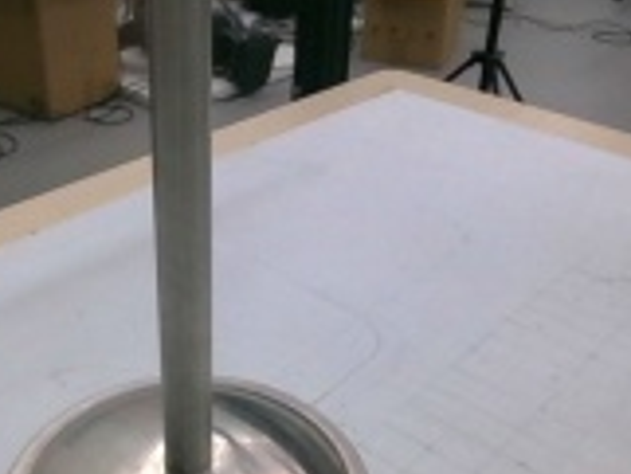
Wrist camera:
**Estimate the distance between the camera and point 288,178. No need to be exact. Reply in plain English.**
The camera sees point 288,178 at a depth of 62 centimetres.

**How far is point 323,331 from point 135,107? No need to be exact. Reply in plain English.**
In the real scene, point 323,331 and point 135,107 are separated by 213 centimetres, point to point.

**So how far away from us is point 256,393 in this picture? No need to be exact. Reply in plain English.**
From the viewpoint of this photo, point 256,393 is 40 centimetres away.

**what depth is point 582,99 at
No need to be exact. Reply in plain English.**
In camera coordinates, point 582,99 has a depth of 278 centimetres.

**From the camera's point of view, is point 135,107 more than 100 centimetres away? Return a boolean.**
true

**Point 323,331 — depth? No need to be exact. Reply in plain English.**
Point 323,331 appears at a camera distance of 45 centimetres.

**in the picture how much farther away point 491,60 is than point 519,299
No need to be exact. Reply in plain English.**
From the viewpoint, point 491,60 is farther than point 519,299 by approximately 157 centimetres.

